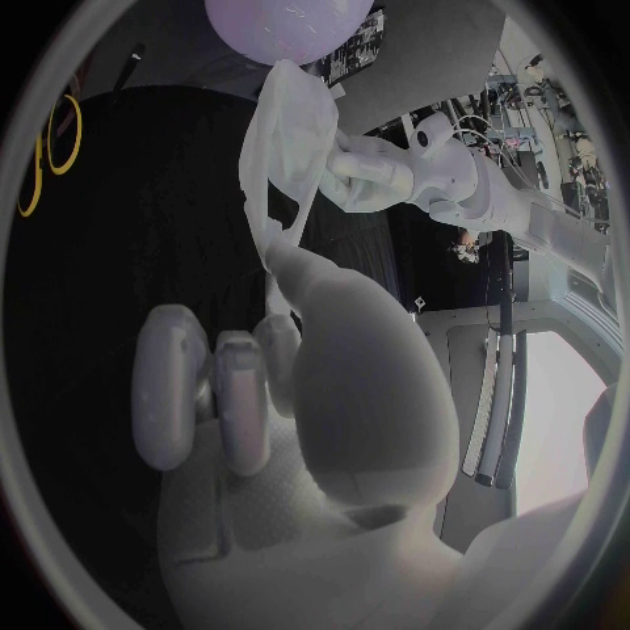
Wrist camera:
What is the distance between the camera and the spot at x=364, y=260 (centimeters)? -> 145.6
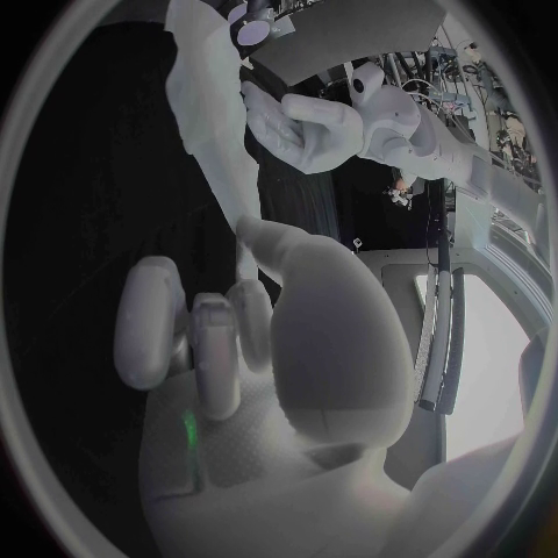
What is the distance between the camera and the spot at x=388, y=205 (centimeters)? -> 204.2
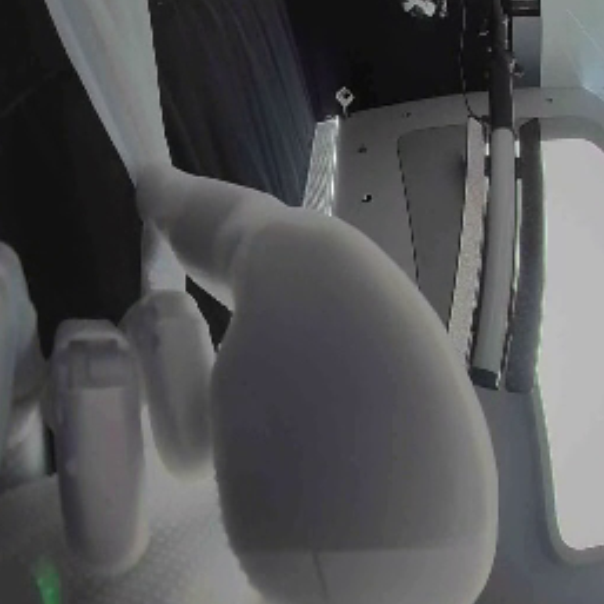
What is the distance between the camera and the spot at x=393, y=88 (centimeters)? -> 254.9
